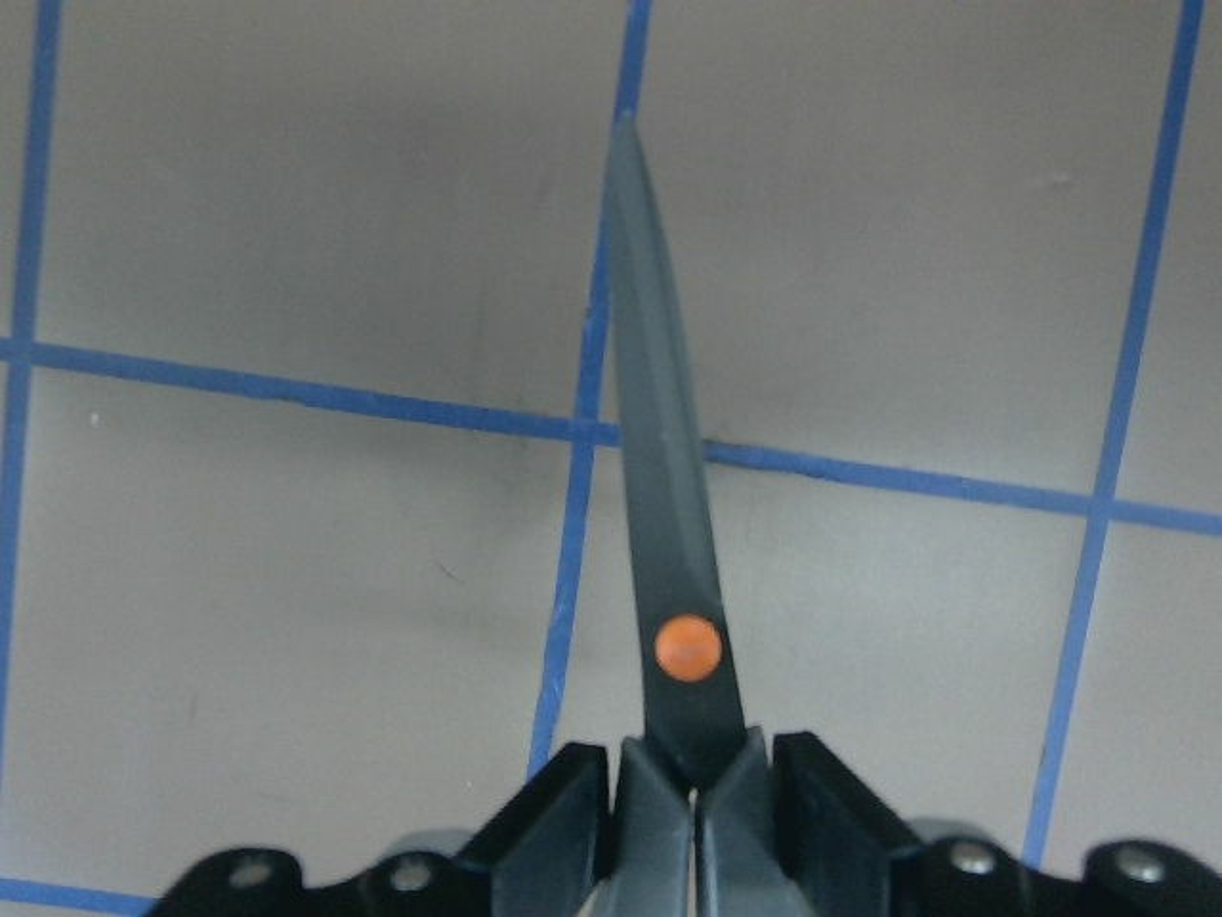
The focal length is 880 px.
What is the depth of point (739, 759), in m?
0.149
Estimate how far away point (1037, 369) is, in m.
0.396
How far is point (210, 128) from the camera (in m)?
0.368
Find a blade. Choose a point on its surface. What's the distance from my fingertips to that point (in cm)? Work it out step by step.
Where the fingertips would meet: pixel (684, 778), depth ≈ 16.0 cm
Blade: pixel (694, 717), depth ≈ 15.1 cm
Forward = object depth - fingertip depth = 15.1 - 16.0 = -0.9 cm
Right of the fingertips ≈ 0.1 cm
Down from the fingertips ≈ -1.4 cm
Straight-line distance = √(forward² + right² + down²) = √((-0.9)² + 0.1² + (-1.4)²) = 1.7 cm
